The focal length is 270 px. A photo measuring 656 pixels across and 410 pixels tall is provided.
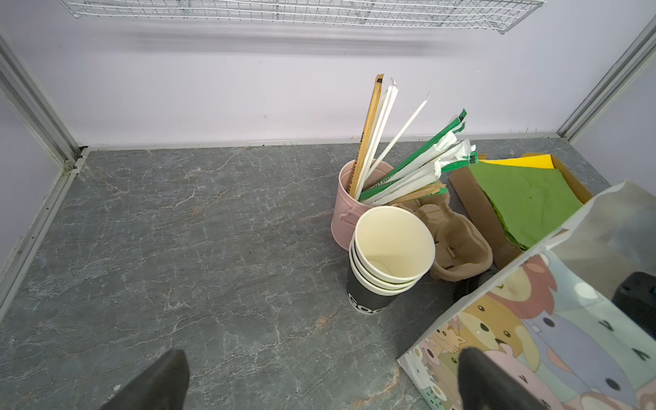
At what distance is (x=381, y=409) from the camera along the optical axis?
0.33 metres

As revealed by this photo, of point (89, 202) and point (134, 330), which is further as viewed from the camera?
point (89, 202)

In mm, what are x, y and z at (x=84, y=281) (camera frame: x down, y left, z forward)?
(103, 351, 378)

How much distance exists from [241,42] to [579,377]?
0.56 m

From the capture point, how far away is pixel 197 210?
0.47 metres

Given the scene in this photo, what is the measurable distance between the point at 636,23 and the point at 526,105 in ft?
0.70

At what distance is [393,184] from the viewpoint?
14.43 inches

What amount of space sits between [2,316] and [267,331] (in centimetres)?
34.8

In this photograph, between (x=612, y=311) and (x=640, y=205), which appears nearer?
(x=612, y=311)

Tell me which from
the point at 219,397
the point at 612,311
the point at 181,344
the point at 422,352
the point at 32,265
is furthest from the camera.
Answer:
the point at 32,265

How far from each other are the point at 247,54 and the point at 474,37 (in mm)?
435

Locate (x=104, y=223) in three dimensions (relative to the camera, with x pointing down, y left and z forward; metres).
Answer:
(0.028, 0.370, 0.437)

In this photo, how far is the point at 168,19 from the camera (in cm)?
43.4

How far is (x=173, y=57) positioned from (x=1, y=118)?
0.926ft

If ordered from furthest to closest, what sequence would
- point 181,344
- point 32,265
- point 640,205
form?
point 32,265 → point 181,344 → point 640,205

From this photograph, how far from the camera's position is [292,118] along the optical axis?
0.60 metres

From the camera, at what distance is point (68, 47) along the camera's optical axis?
1.424 ft

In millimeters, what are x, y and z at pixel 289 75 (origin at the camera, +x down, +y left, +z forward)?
(-234, 76, 534)

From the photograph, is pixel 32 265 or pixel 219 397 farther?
pixel 32 265

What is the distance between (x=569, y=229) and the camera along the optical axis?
17.4cm

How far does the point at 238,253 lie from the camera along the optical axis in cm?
43.2

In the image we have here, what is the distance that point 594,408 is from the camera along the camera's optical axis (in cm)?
15.8

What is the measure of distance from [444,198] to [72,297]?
0.58m
